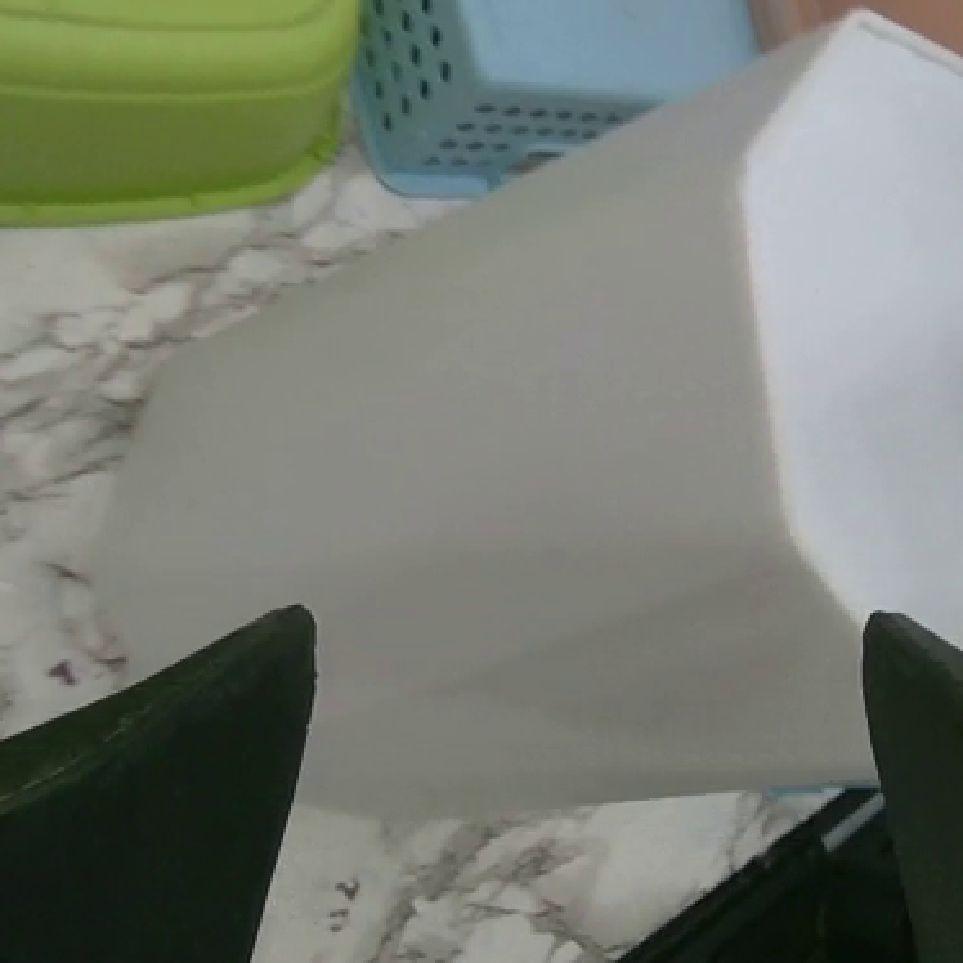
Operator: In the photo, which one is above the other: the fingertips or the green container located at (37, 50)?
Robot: the green container located at (37, 50)
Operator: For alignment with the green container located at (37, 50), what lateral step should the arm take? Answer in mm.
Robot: left 171mm
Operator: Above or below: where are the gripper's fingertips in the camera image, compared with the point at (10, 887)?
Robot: above
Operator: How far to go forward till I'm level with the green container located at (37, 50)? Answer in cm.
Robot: around 21.5cm
